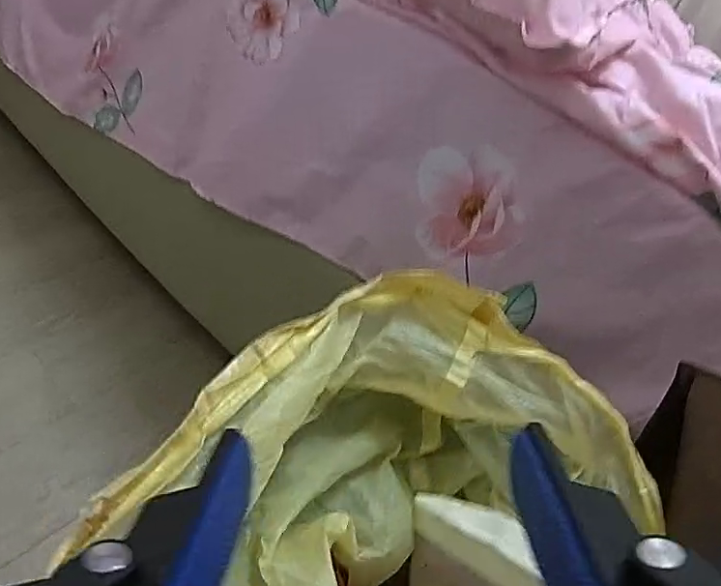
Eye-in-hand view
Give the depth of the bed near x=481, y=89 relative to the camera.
492 mm
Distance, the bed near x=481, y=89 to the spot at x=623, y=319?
237 mm
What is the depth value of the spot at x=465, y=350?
253 mm
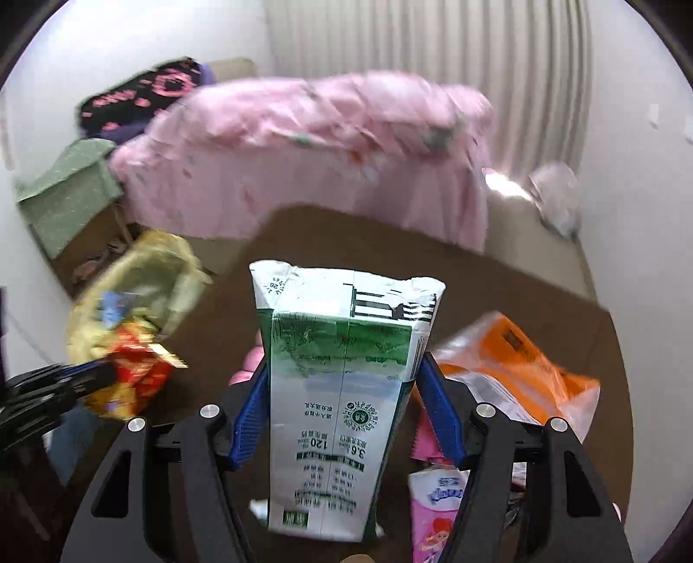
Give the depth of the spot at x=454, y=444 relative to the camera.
65 mm
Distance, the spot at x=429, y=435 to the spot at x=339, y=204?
419 mm
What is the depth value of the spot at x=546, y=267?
1055 mm
